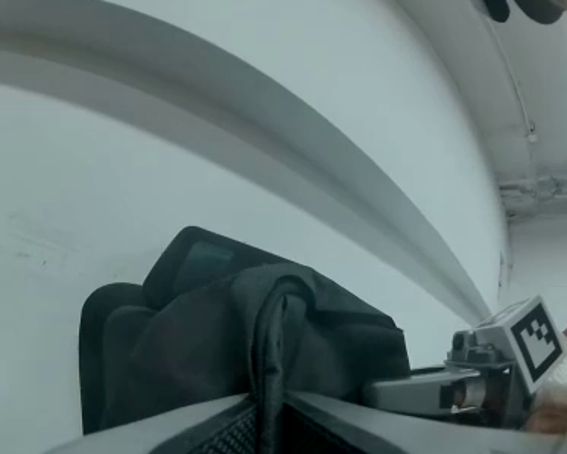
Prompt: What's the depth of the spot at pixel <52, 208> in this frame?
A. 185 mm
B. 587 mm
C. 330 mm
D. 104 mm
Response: C

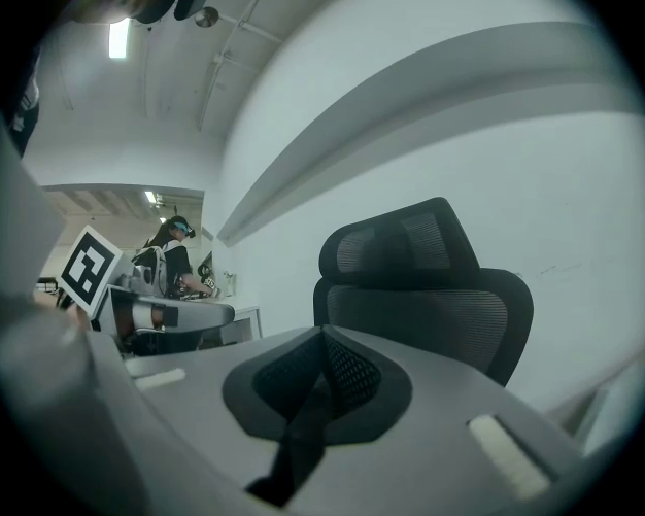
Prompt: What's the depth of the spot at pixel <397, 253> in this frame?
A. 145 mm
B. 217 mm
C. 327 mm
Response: C

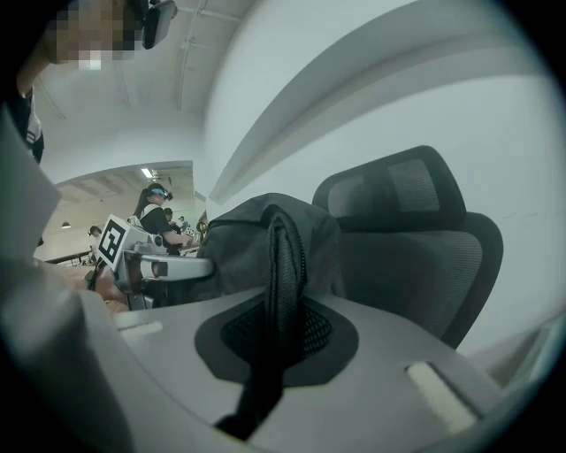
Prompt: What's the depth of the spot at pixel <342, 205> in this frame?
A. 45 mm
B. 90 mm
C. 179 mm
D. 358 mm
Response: D

